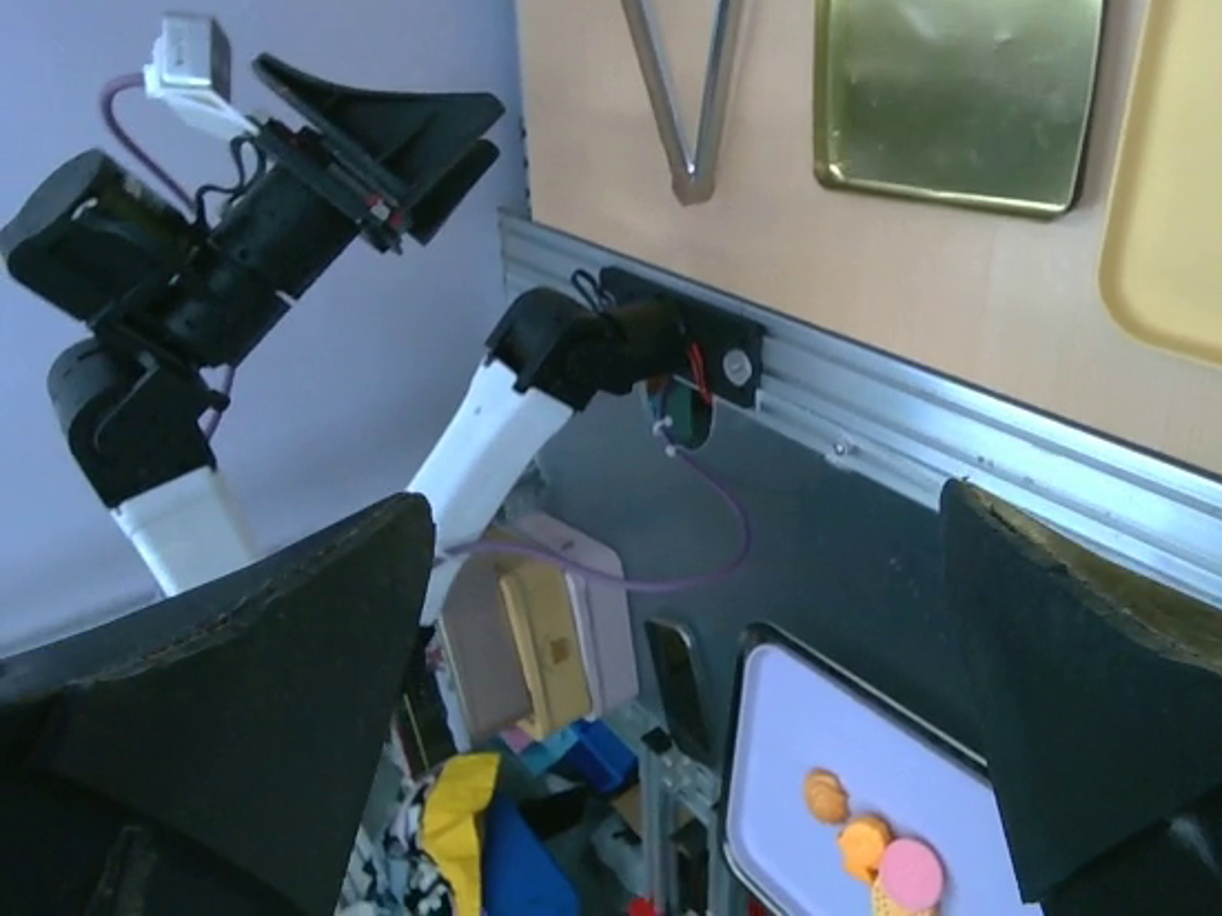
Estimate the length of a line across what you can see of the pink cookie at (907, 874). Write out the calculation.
Real size ≈ 4.5 cm
Edge pixels: (879, 874), (943, 874)
Apparent size = 943 - 879 = 64 px
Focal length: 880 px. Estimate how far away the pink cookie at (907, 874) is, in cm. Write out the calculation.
Depth = focal length × real size / apparent size = 880 × 4.5 / 64 = 61.9 cm
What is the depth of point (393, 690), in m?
0.130
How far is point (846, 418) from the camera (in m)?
0.596
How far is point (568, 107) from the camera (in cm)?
75.5
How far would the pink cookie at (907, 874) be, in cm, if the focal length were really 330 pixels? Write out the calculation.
Depth = focal length × real size / apparent size = 330 × 4.5 / 64 = 23.2 cm
